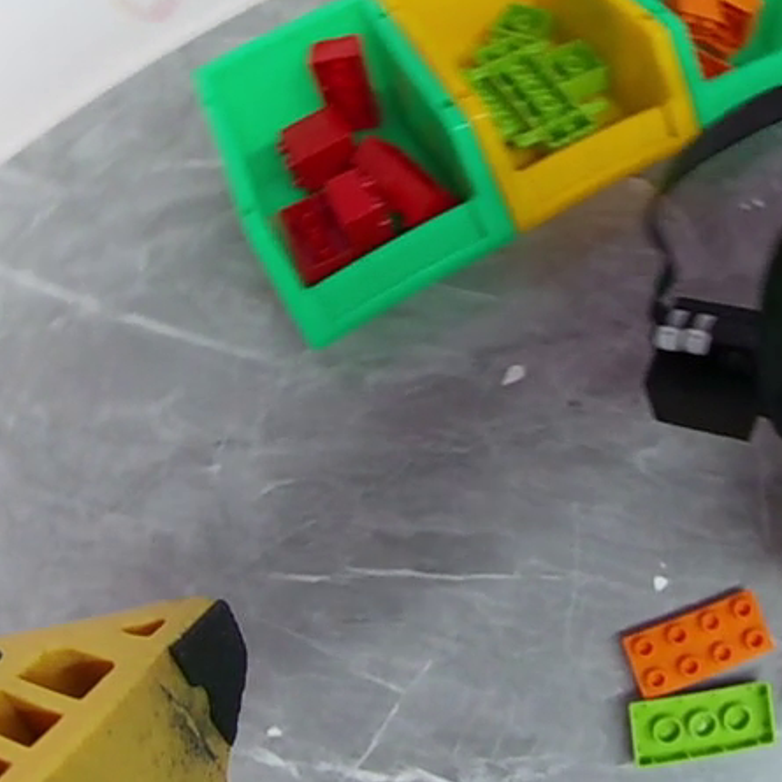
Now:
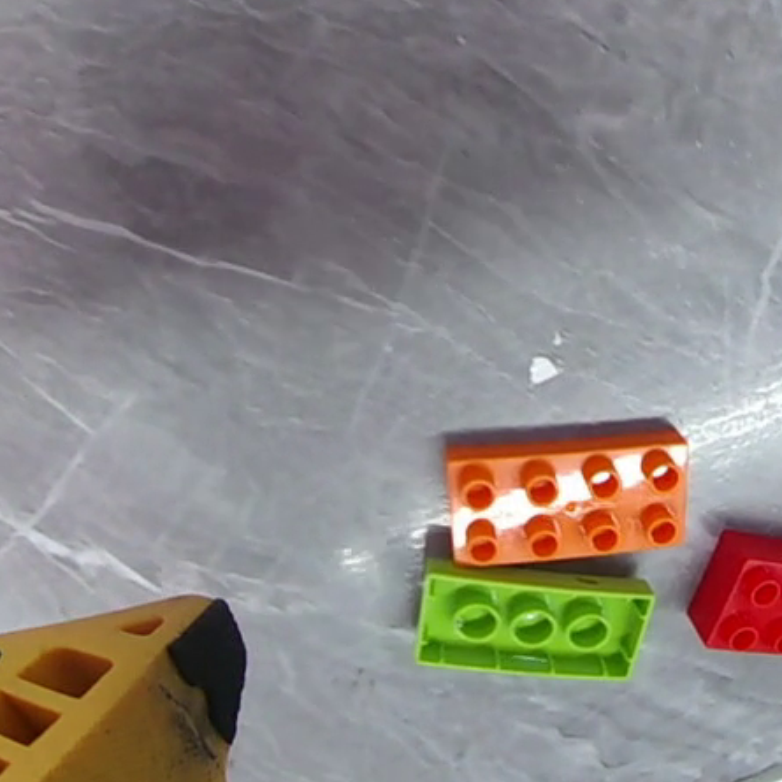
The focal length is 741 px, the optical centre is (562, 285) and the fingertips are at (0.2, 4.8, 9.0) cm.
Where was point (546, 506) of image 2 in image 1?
[685, 646]
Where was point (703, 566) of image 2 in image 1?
out of view
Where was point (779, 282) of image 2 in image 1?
[770, 497]
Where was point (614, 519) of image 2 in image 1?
[726, 642]
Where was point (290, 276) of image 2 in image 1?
[513, 573]
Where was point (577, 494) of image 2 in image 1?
[700, 634]
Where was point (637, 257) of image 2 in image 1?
[689, 510]
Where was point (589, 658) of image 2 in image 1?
[748, 741]
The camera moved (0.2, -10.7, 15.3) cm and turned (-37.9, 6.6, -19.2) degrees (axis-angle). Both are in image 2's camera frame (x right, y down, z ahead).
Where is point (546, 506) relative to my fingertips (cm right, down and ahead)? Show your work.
Same point in image 1: (685, 646)
Lens distortion: too large to triangulate
Estimated depth ≈ 18.3 cm
Right of the camera ≈ -0.4 cm
Down from the camera ≈ 5.7 cm
From the fingertips = (right, down, depth) - fingertips = (-0.4, 5.7, 18.3) - (0.2, 4.8, 9.0) = (-0.6, 0.9, 9.3) cm
Between the fingers? no
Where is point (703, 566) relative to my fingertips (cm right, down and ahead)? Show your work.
Same point in image 1: out of view, so can't triangulate
Estimated depth ≈ 20.9 cm
Right of the camera ≈ 4.3 cm
Down from the camera ≈ 8.5 cm
From the fingertips = (right, down, depth) - fingertips = (4.3, 8.5, 20.9) - (0.2, 4.8, 9.0) = (4.1, 3.7, 11.9) cm
Between the fingers? no
